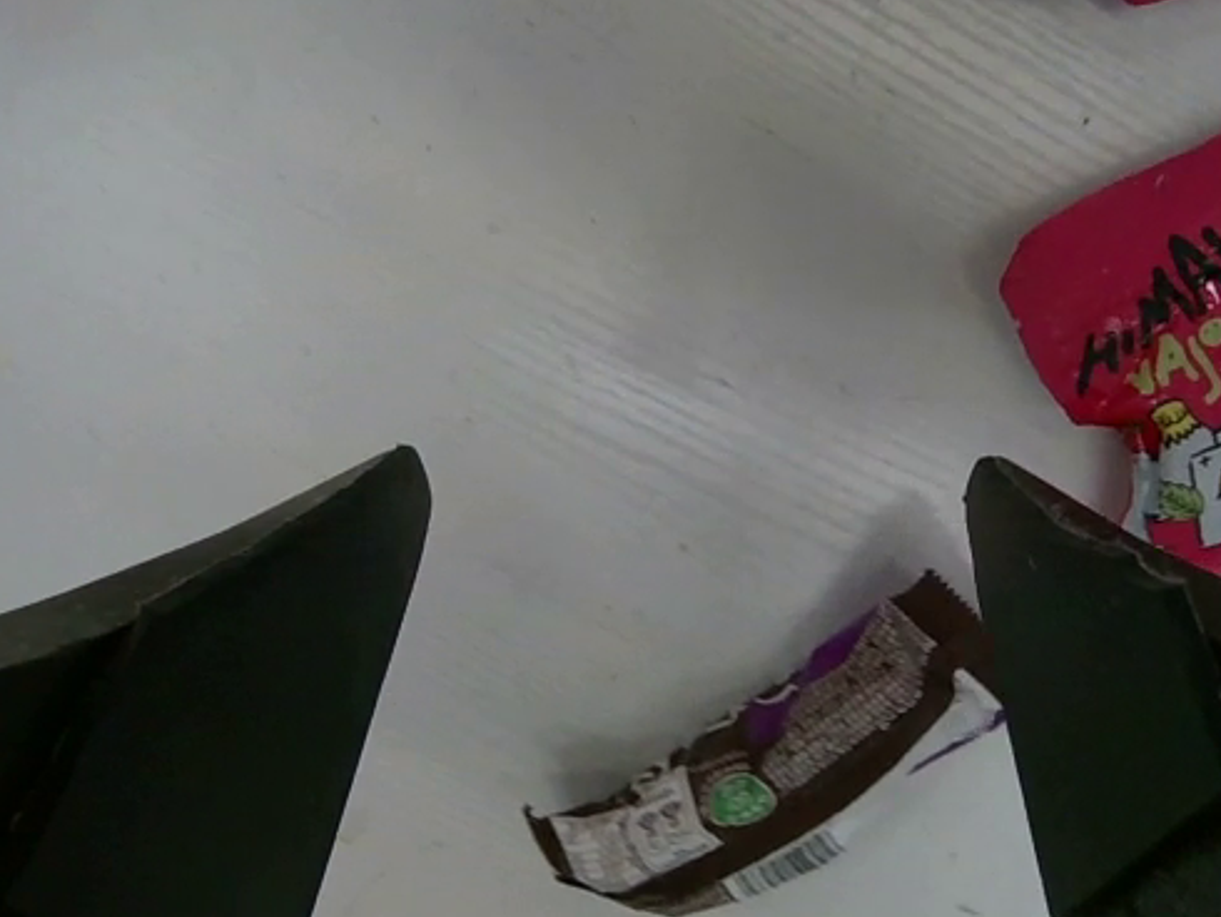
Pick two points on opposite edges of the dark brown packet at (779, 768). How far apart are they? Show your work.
Physical span ~ 4.2 cm
Edge pixels: (743, 708), (832, 858)
Span in the image = sqrt((832 - 743)**2 + (858 - 708)**2) = 174 px
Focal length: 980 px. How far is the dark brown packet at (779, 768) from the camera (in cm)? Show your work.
Distance = focal length * physical span / span in the image = 980 * 4.2 / 174 = 23.7 cm
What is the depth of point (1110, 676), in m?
0.097
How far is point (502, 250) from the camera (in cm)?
23.5
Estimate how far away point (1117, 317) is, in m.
0.214
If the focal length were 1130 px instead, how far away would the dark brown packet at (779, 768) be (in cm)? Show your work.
Distance = focal length * physical span / span in the image = 1130 * 4.2 / 174 = 27.3 cm
